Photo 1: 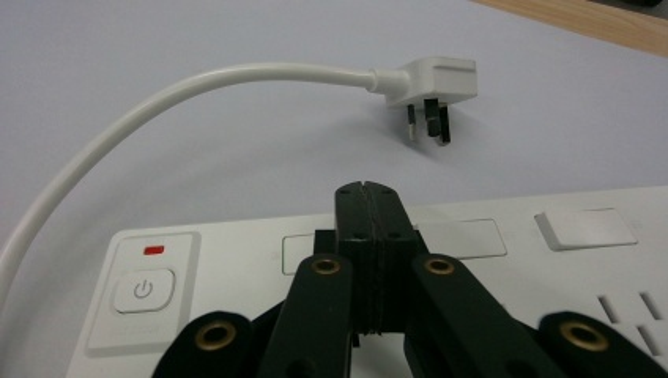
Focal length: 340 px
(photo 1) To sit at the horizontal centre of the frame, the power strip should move left.
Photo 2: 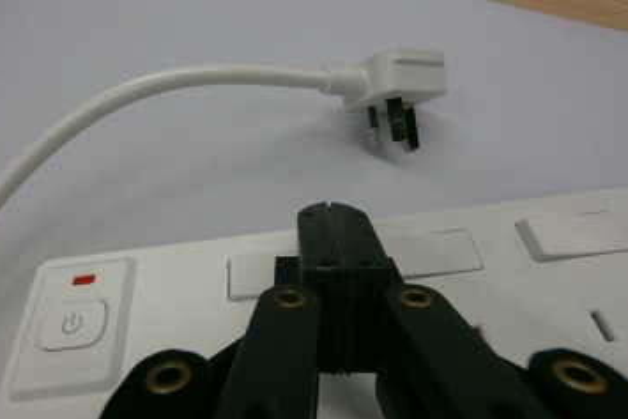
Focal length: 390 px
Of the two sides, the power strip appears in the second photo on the right.
